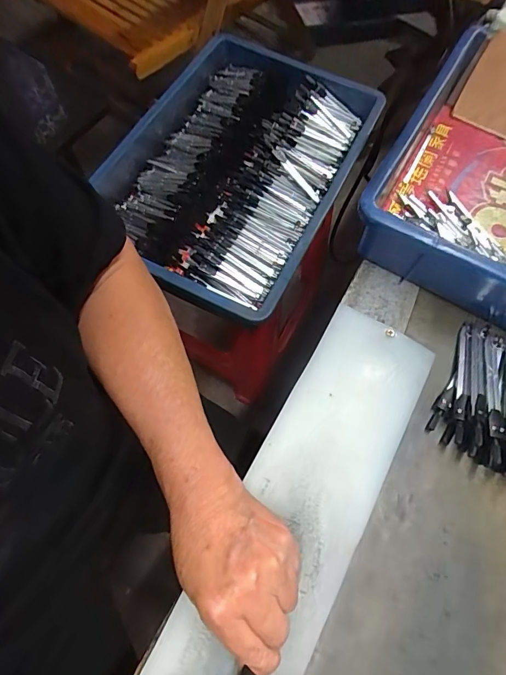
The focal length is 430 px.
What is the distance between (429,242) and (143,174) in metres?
0.413

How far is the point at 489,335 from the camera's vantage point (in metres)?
0.368

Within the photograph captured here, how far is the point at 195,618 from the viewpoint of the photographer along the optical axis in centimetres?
27.8

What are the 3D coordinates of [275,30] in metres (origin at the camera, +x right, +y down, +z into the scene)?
(0.064, -0.865, 1.201)

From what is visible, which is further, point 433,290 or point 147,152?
point 147,152

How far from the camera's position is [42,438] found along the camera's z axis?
24.9 cm

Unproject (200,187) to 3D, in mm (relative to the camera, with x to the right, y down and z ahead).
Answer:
(-70, -202, 571)

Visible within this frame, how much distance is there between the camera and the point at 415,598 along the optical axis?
302 mm

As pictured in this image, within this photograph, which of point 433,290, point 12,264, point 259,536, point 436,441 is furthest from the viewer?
point 433,290

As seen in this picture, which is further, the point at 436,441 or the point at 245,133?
the point at 245,133

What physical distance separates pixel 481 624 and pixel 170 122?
636mm

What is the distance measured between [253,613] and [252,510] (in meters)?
0.056

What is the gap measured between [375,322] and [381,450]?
11.0 cm

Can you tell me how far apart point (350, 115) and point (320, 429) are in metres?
0.502

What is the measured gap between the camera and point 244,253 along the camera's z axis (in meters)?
0.556

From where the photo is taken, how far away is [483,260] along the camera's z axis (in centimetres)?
32.3

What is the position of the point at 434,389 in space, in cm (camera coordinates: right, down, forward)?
(15.2, 4.4, 35.7)

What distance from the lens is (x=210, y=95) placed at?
632 millimetres

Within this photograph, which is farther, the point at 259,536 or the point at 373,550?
the point at 373,550

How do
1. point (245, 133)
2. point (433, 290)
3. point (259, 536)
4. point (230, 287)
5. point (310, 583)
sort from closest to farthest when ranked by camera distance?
point (259, 536), point (310, 583), point (433, 290), point (230, 287), point (245, 133)

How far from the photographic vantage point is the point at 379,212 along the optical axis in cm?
33.7

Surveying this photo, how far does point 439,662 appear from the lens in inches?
11.37

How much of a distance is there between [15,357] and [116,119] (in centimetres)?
113.4
